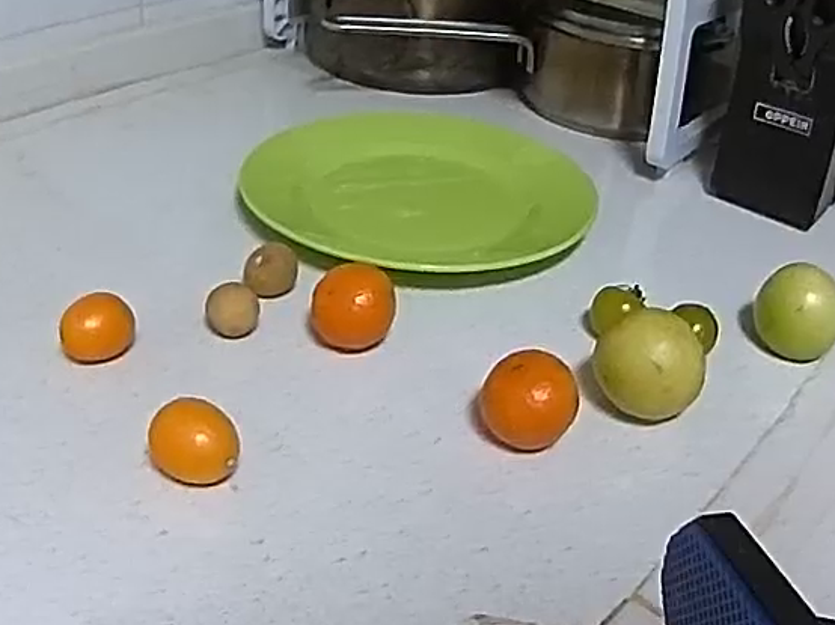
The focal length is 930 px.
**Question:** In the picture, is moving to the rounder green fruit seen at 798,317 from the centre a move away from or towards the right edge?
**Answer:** towards

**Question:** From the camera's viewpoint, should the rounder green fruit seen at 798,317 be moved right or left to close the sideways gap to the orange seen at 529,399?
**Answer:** left

